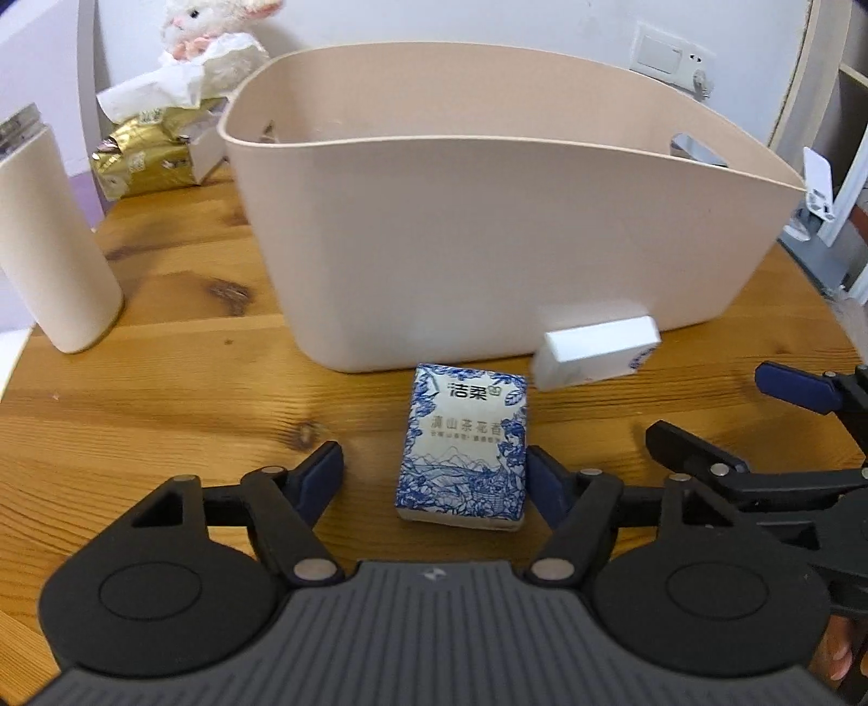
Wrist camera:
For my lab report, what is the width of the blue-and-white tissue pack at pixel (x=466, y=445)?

Around 0.041 m.

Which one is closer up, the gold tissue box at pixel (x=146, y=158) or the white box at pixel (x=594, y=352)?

The white box.

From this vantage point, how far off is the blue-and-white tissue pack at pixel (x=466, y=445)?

Around 0.133 m.

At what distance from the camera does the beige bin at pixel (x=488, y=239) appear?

Around 0.118 m.

